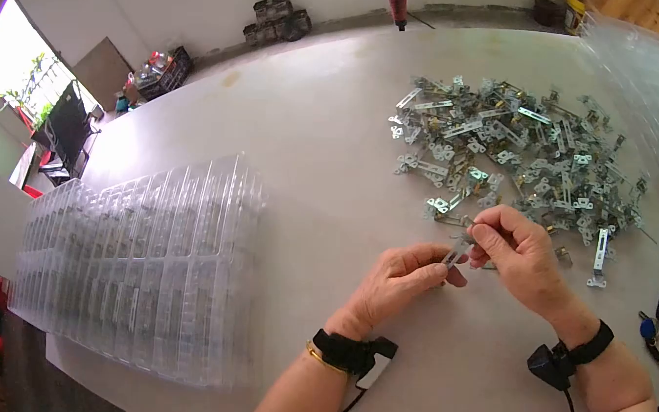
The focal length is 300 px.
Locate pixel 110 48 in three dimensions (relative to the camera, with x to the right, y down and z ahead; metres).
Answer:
(-2.637, -1.862, 2.478)

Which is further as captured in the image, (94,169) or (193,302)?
(94,169)

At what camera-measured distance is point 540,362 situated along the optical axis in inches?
9.55

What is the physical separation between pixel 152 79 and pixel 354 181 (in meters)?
2.814

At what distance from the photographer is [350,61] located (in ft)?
2.120

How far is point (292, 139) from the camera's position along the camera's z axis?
1.876ft

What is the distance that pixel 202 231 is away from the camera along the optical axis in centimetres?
43.5

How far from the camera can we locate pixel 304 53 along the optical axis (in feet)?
2.339

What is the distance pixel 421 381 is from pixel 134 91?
329.6cm

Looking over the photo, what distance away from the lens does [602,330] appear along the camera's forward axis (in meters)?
0.207

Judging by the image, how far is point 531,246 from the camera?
250 mm

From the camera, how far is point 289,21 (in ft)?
6.981

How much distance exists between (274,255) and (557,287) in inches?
15.93

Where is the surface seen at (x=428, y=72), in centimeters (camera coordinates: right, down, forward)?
(20.1, -28.7, 57.2)

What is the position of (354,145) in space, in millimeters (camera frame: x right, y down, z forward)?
(44, -108, 526)

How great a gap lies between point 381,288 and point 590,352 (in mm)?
264

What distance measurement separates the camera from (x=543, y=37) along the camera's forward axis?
0.565 meters

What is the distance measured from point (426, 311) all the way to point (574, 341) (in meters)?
0.195

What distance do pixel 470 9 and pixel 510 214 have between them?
239.6 centimetres
